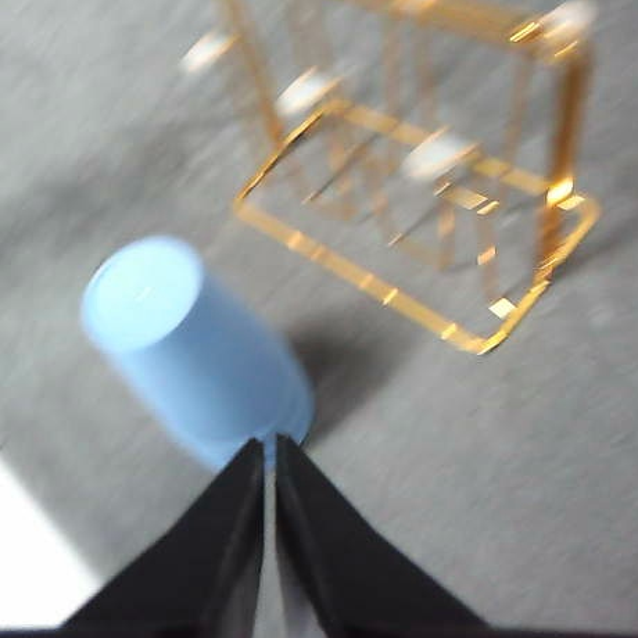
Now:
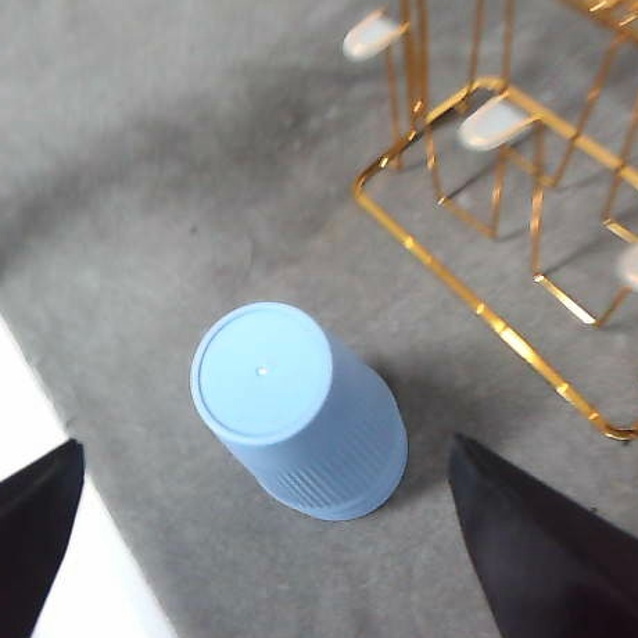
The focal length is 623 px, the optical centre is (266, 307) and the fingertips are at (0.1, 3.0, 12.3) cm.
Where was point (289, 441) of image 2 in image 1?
[174, 338]
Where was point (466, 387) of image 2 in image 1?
[351, 339]
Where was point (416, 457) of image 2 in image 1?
[320, 404]
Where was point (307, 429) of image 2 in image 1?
[187, 325]
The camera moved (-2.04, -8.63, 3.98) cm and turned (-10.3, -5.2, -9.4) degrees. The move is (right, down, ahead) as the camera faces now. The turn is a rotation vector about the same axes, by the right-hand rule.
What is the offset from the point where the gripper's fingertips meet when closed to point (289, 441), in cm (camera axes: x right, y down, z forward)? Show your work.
In image 1: (174, 338)
Lens distortion: small
Corrected for the turn = (174, 338) rotated by (10.3, 5.2, 9.4) degrees = (236, 215)
Disparity in y = 215 - 441 = -226 px
Pixels from centre = 215 - 307 = -92 px
Depth = (focal length · move down - pixels from centre · move ahead) / disparity = (623 · (-8.63) - (-92) · 3.98) / (-226) = (-5376.49 - (-366.16)) / (-226) = -5010.33 / (-226) = 22.2 cm
Right of the camera = (x - centre x) · depth / focal length = (289 - 266) · 22.2 / 623 = 0.8 cm
Down from the camera = (y - centre y) · depth / focal length = (441 - 307) · 22.2 / 623 = 4.8 cm
Offset = (right, down, depth) - fingertips = (0.8, 4.8, 22.2) - (0.1, 3.0, 12.3) = (0.7, 1.8, 9.9) cm
Between the fingers? no
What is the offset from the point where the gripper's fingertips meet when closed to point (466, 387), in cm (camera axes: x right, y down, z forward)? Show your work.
In image 1: (351, 339)
Lens distortion: small
Corrected for the turn = (351, 339) rotated by (10.3, 5.2, 9.4) degrees = (413, 245)
Disparity in y = 245 - 387 = -142 px
Pixels from centre = 245 - 307 = -62 px
Depth = (focal length · move down - pixels from centre · move ahead) / disparity = (623 · (-8.63) - (-62) · 3.98) / (-142) = (-5376.49 - (-246.76)) / (-142) = -5129.73 / (-142) = 36.1 cm
Right of the camera = (x - centre x) · depth / focal length = (466 - 266) · 36.1 / 623 = 11.6 cm
Down from the camera = (y - centre y) · depth / focal length = (387 - 307) · 36.1 / 623 = 4.6 cm
Offset = (right, down, depth) - fingertips = (11.6, 4.6, 36.1) - (0.1, 3.0, 12.3) = (11.5, 1.6, 23.8) cm
Between the fingers? no
